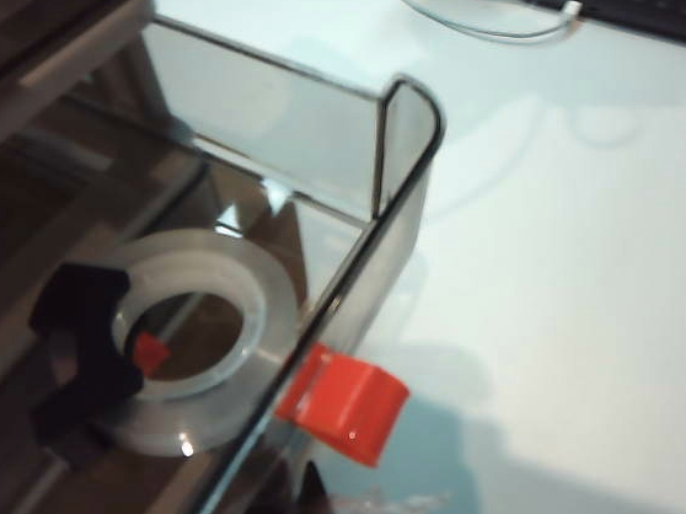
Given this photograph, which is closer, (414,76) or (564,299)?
(564,299)

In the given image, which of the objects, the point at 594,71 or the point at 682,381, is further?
the point at 594,71

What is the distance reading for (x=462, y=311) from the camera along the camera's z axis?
0.305 metres

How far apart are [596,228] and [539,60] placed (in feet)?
0.546

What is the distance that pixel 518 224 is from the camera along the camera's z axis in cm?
34.0

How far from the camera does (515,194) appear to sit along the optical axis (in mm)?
354

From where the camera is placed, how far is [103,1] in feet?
0.419

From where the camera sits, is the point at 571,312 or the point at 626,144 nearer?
the point at 571,312

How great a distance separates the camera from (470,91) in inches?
16.35

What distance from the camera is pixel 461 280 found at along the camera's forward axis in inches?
12.49

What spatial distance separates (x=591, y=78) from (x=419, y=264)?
22.1cm

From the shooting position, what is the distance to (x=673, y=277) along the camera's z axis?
31.4 centimetres

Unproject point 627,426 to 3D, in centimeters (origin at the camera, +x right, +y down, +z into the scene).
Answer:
(13.5, 8.0, 26.5)

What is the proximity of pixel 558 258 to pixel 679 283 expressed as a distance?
0.065 metres

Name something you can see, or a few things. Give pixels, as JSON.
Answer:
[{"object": "transparent tape", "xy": [199, 258]}]

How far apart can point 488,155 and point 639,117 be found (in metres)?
0.116

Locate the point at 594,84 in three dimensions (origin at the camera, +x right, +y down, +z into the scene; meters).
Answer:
(0.187, -0.129, 0.415)

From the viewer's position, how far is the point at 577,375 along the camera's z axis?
11.06 inches
